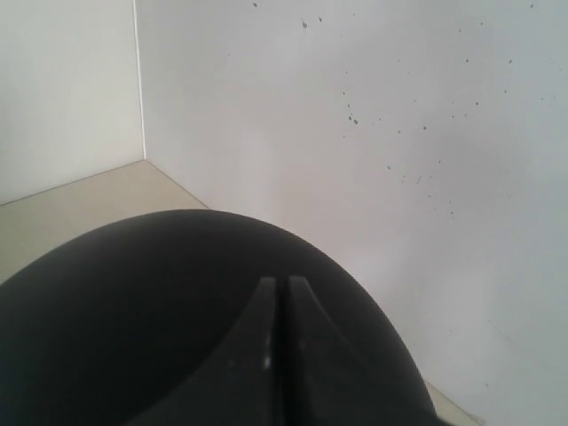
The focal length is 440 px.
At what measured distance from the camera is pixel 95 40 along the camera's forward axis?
70.8 centimetres

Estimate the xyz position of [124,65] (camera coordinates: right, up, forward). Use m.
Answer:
(-0.273, 0.224, 0.761)

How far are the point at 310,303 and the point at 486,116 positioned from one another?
0.317 meters

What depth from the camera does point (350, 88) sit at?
45.5 centimetres

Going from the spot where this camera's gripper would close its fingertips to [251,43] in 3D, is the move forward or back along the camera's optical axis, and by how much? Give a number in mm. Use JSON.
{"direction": "forward", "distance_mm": 420}

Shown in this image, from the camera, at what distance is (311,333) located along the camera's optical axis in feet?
0.287

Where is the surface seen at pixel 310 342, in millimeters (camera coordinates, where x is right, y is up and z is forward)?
(5, -28, 84)

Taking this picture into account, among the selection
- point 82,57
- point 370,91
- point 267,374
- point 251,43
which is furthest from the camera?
point 82,57

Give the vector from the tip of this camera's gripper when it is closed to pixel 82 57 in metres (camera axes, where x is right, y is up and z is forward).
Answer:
(-0.319, 0.252, 0.586)

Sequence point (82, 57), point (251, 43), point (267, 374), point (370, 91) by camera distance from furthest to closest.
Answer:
point (82, 57) → point (251, 43) → point (370, 91) → point (267, 374)

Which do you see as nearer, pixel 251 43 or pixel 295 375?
pixel 295 375

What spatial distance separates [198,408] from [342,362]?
27 millimetres

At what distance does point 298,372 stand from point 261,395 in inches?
0.48

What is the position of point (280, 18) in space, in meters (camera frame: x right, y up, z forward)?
(-0.002, 0.198, 0.493)

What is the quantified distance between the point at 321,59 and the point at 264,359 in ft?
1.412

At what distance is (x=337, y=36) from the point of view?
445mm

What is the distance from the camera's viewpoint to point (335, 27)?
0.444m

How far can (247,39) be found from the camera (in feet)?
1.787

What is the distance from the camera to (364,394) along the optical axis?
0.067 meters

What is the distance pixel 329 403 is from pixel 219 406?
0.63 inches

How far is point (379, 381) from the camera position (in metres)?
0.072

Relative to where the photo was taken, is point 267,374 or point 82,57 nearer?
point 267,374

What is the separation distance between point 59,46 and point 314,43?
0.433 metres

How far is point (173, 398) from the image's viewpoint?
0.065 m

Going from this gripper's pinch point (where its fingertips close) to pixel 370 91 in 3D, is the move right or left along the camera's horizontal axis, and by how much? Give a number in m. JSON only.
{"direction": "right", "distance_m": 0.088}

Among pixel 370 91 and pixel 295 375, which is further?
pixel 370 91

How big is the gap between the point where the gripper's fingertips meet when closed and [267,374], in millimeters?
46
